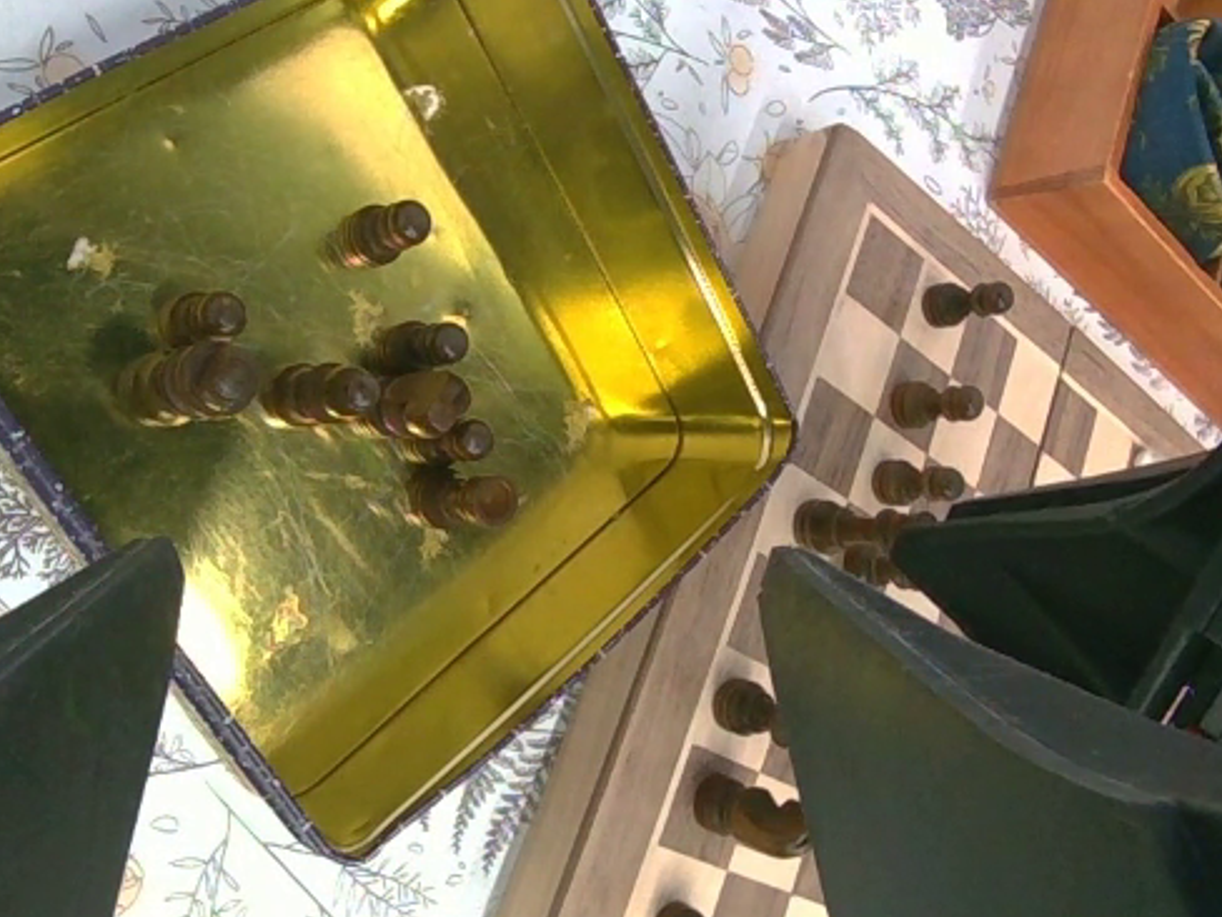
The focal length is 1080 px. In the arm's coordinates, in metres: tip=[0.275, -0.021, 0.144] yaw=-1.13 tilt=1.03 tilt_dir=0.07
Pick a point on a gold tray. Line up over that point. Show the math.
Gold tray: at (416, 78)
Where the gripper would land: (201, 530)
Error right in the picture ~ 0.055 m
Error up in the picture ~ 0.121 m
Picture right, in the arm's axes = (cos(yaw), sin(yaw)) = (cos(-1.13), sin(-1.13)) = (0.427, -0.904)
Picture up, in the arm's axes = (-sin(yaw), cos(yaw)) = (0.904, 0.427)
Move = error right * picture right + error up * picture up = 0.055 * (0.427, -0.904) + 0.121 * (0.904, 0.427) = (0.133, 0.002) m
New position = tip + move = (0.275, -0.021) + (0.133, 0.002) = (0.408, -0.019) m
Length of the move = sqrt(0.133**2 + 0.002**2) = 0.133 m
Already lined up (within 0.02 m)? 0.133 >= 0.02, so no
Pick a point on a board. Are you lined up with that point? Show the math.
Board: at (857, 241)
Where the gripper would land: (201, 530)
Error right in the picture ~ 0.210 m
Error up in the picture ~ 0.091 m
Picture right, in the arm's axes = (cos(yaw), sin(yaw)) = (cos(-1.13), sin(-1.13)) = (0.427, -0.904)
Picture up, in the arm's axes = (-sin(yaw), cos(yaw)) = (0.904, 0.427)
Move = error right * picture right + error up * picture up = 0.210 * (0.427, -0.904) + 0.091 * (0.904, 0.427) = (0.172, -0.151) m
New position = tip + move = (0.275, -0.021) + (0.172, -0.151) = (0.447, -0.172) m
Length of the move = sqrt(0.172**2 + (-0.151)**2) = 0.229 m
Lined up (within 0.02 m)? 0.229 >= 0.02, so no
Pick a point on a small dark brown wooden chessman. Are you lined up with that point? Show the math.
Small dark brown wooden chessman: at (952, 304)
Where the gripper would land: (201, 530)
Error right in the picture ~ 0.246 m
Error up in the picture ~ 0.072 m
Picture right, in the arm's axes = (cos(yaw), sin(yaw)) = (cos(-1.13), sin(-1.13)) = (0.427, -0.904)
Picture up, in the arm's axes = (-sin(yaw), cos(yaw)) = (0.904, 0.427)
Move = error right * picture right + error up * picture up = 0.246 * (0.427, -0.904) + 0.072 * (0.904, 0.427) = (0.170, -0.192) m
New position = tip + move = (0.275, -0.021) + (0.170, -0.192) = (0.445, -0.213) m
Length of the move = sqrt(0.170**2 + (-0.192)**2) = 0.256 m
Lined up (within 0.02 m)? 0.256 >= 0.02, so no
